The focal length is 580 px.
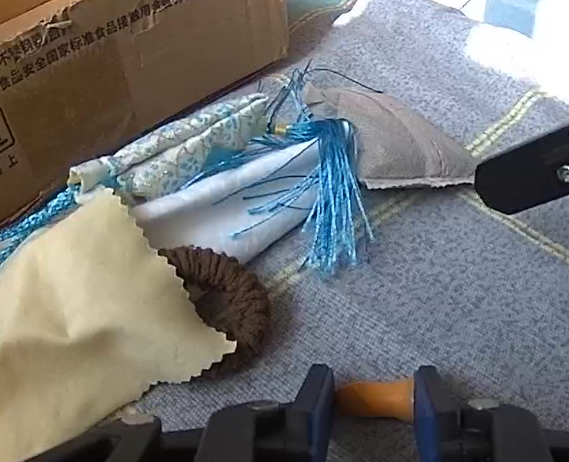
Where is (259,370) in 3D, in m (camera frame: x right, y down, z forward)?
(-0.008, 0.043, 0.173)

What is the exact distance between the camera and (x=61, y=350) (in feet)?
0.507

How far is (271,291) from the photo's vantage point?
0.642 feet

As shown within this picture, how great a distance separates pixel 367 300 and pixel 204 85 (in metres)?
0.144

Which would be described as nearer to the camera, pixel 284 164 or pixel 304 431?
pixel 304 431

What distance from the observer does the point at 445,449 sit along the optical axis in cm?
9.1

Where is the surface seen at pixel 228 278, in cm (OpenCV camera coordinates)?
(-1.7, 1.5, 17.6)

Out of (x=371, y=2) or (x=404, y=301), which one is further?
(x=371, y=2)

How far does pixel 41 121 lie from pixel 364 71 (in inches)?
6.63

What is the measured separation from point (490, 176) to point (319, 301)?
2.80 inches

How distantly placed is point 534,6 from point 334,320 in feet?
2.000

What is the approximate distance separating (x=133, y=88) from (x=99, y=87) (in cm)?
1.8

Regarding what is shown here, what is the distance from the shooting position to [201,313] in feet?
0.577

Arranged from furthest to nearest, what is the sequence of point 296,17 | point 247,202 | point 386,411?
point 296,17 > point 247,202 > point 386,411

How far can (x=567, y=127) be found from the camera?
13.1 centimetres

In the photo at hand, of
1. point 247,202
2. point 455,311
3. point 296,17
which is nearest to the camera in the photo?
point 455,311

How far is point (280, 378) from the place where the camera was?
0.558ft

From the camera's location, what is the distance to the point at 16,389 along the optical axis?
153 millimetres

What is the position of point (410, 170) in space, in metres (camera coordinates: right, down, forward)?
(0.046, -0.022, 0.205)

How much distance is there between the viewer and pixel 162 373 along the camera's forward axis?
163 millimetres

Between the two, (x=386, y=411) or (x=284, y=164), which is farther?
(x=284, y=164)

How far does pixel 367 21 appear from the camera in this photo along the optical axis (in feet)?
1.097

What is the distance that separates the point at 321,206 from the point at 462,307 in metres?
0.058
